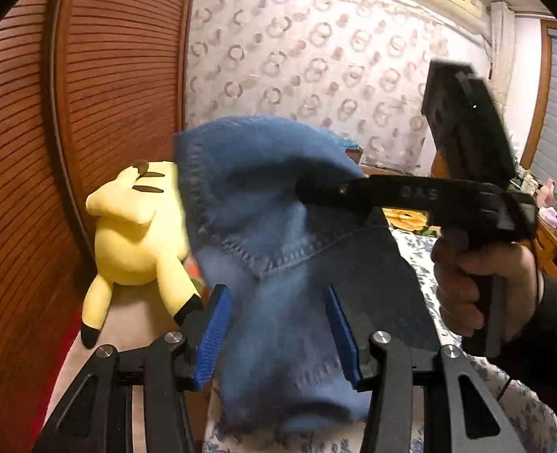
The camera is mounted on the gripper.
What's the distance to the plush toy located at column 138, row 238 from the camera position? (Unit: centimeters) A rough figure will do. 40 cm
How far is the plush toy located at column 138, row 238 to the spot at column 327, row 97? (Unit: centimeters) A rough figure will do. 185 cm
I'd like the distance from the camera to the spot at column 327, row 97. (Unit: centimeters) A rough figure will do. 176 cm
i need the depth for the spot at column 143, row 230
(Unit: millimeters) 411 mm
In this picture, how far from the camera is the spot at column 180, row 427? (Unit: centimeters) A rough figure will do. 4 cm
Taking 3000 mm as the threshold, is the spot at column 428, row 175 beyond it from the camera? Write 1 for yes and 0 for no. 0
